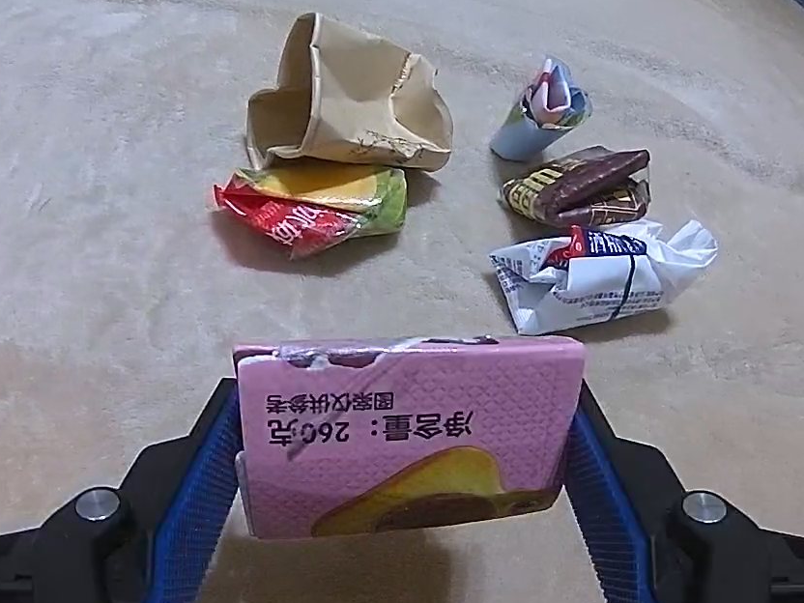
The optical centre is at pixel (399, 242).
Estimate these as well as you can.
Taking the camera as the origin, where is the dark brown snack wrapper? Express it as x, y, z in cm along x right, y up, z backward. [6.9, 2.1, -23.4]
